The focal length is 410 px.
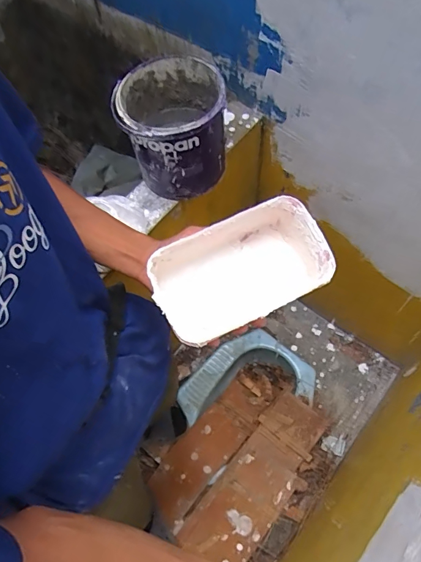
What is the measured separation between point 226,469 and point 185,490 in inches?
5.40

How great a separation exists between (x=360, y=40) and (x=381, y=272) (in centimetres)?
58.1

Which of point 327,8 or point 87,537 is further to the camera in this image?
point 327,8

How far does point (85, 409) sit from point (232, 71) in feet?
2.355

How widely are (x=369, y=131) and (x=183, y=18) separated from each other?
17.21 inches

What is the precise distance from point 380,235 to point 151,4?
2.303ft

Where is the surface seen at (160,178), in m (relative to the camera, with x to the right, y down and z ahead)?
(-0.094, -0.191, 0.771)

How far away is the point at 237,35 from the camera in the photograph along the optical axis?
30.59 inches

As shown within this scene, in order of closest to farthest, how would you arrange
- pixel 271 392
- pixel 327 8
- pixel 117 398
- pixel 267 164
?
pixel 117 398 < pixel 327 8 < pixel 267 164 < pixel 271 392

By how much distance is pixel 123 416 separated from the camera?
0.564 metres

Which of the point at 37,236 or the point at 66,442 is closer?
the point at 37,236

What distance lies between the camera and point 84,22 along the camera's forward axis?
1080 millimetres

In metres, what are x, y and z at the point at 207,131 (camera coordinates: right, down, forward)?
(-0.005, -0.251, 0.693)

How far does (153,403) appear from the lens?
0.630m

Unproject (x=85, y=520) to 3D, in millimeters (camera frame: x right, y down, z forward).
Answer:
(-119, 228, 394)

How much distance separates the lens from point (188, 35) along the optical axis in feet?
2.840

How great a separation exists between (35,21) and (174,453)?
135.9cm

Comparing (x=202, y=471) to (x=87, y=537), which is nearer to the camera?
(x=87, y=537)

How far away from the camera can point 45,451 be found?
0.433 m

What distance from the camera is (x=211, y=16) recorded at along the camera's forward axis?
783 mm

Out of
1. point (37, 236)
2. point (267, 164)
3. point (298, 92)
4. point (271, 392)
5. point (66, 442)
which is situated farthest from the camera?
point (271, 392)

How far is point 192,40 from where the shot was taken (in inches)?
34.24

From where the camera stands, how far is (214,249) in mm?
480
